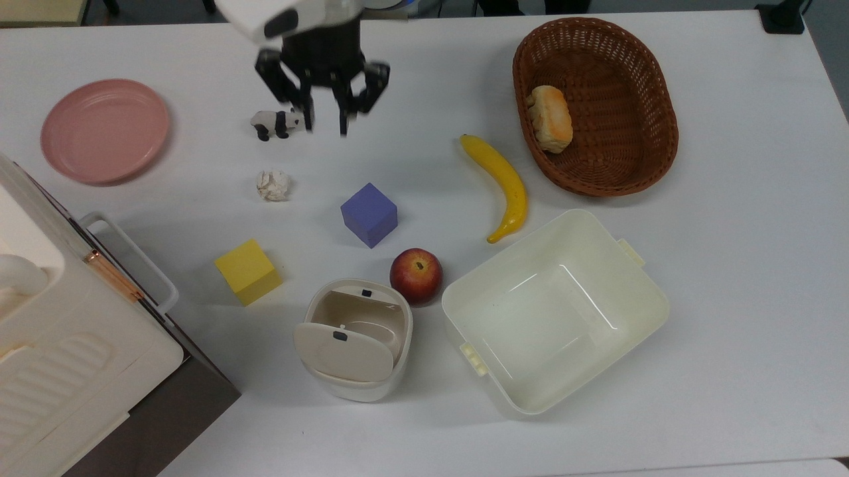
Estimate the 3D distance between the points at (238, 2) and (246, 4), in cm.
0.7
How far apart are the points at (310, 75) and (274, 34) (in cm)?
10.5
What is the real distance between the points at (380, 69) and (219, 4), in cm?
17.2
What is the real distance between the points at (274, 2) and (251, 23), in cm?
2.5
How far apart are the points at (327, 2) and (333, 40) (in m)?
0.048
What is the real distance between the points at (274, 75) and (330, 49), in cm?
9.7
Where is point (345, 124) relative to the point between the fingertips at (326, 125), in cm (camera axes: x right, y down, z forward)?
2.4, 0.2, -1.6
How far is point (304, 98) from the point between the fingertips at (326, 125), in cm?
5.9
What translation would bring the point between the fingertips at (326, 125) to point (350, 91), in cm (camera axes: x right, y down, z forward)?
3.3, -2.9, -4.2
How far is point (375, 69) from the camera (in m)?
0.599
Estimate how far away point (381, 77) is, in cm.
59.7
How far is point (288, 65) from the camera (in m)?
0.594
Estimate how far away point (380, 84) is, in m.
0.602
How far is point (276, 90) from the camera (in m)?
0.624
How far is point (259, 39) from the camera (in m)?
0.480
